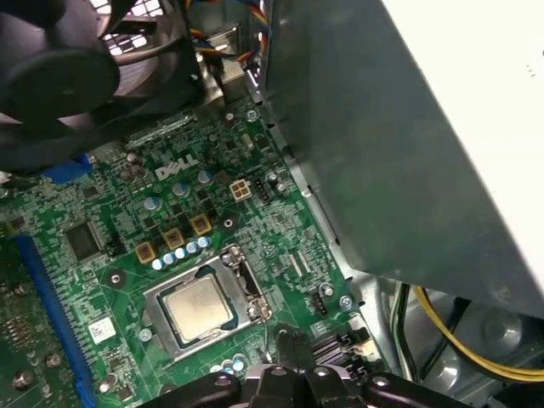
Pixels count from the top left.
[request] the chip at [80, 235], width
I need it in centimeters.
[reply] 1.6 cm
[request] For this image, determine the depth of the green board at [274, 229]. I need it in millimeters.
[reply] 211 mm
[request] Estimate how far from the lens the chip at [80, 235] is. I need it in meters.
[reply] 0.201 m
